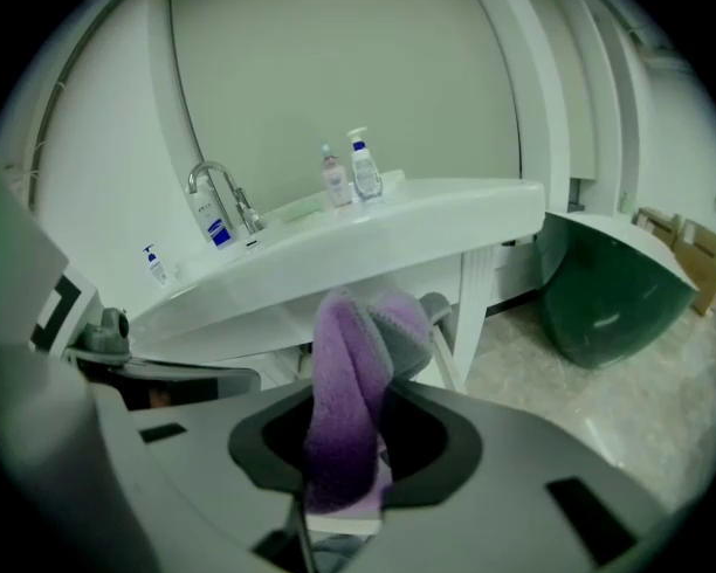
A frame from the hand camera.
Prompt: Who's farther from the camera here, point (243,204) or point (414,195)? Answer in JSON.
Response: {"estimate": "point (243,204)"}

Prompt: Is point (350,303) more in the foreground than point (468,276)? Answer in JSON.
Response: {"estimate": true}

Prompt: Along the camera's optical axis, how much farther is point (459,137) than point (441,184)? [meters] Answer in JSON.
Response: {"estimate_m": 0.337}

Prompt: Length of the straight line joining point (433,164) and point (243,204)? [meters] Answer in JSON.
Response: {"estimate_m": 0.770}

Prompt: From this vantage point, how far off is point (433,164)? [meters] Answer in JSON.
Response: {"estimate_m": 0.666}

